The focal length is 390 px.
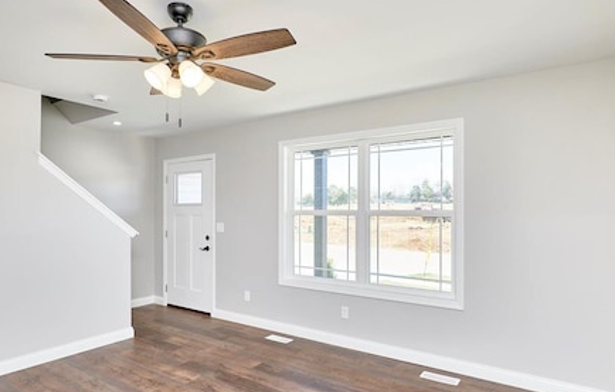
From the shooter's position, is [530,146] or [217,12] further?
[530,146]

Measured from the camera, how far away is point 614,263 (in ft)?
9.22

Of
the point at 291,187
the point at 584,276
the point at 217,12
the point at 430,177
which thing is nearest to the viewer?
the point at 217,12

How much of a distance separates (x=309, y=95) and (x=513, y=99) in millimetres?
1642

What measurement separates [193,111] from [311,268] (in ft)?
6.91

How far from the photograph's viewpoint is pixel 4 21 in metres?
2.16

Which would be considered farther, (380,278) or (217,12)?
(380,278)

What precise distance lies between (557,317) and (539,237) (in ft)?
1.95

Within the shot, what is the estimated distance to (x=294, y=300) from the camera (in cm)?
424

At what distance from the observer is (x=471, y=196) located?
131 inches

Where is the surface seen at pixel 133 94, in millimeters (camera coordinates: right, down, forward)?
(-1582, -920, 3510)

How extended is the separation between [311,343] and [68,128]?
3877mm

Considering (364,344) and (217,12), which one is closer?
(217,12)

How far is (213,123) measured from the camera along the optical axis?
4.77 meters

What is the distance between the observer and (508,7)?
217 cm

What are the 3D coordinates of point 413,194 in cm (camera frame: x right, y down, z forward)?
(95, 0, 368)

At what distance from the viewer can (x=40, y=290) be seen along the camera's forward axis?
3.29 m

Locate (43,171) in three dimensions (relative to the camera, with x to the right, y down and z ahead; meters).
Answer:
(-2.35, -0.21, 3.34)

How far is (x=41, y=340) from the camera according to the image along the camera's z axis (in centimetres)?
327

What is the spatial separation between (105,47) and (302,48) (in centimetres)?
127

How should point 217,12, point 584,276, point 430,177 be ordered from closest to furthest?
point 217,12 → point 584,276 → point 430,177

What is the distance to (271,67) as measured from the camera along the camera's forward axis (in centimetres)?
292

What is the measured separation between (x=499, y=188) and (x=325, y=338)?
2165mm
